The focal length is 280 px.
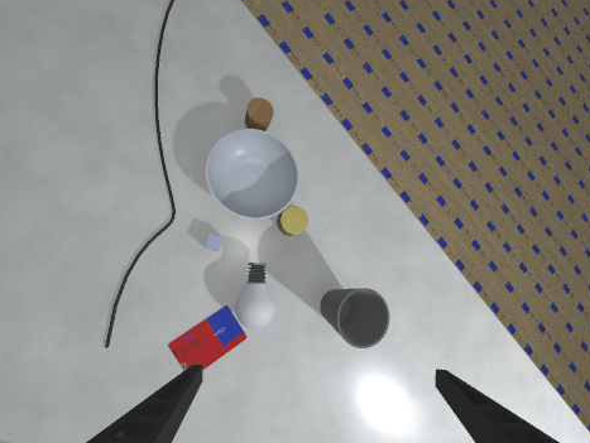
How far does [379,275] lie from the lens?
0.457 metres

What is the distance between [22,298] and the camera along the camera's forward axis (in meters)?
0.335

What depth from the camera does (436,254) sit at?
0.490 m

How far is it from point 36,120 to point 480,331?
0.734 m

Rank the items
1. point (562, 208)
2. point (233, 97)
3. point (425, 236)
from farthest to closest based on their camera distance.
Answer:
1. point (562, 208)
2. point (425, 236)
3. point (233, 97)

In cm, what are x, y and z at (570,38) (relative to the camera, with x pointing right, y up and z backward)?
(188.7, 125.5, -190.6)

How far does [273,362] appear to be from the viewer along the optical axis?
1.308 feet

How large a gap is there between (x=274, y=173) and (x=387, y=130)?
118.4 centimetres

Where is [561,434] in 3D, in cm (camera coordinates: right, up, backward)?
(49.1, -39.2, -51.5)

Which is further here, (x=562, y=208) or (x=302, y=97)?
(x=562, y=208)

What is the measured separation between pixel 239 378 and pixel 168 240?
0.207m

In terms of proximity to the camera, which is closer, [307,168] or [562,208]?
[307,168]

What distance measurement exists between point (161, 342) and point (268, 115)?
0.333 meters

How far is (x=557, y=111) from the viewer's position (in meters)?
1.784

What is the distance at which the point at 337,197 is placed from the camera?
0.454 metres

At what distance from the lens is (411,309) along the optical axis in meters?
0.464

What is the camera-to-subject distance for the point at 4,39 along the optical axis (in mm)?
361
